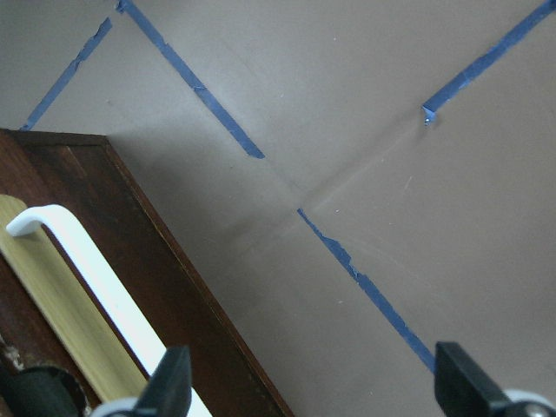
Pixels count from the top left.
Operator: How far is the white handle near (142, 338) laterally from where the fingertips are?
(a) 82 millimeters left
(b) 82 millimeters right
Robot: (a)
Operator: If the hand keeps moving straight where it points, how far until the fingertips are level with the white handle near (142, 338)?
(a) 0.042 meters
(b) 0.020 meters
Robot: (a)
